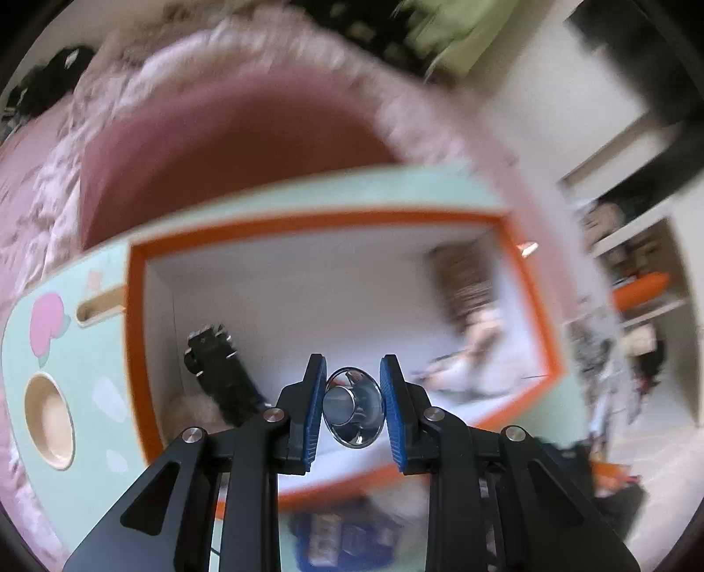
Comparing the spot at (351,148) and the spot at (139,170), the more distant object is the spot at (351,148).
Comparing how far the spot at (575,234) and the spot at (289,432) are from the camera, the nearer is the spot at (289,432).
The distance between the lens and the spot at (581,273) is 626 millimeters.
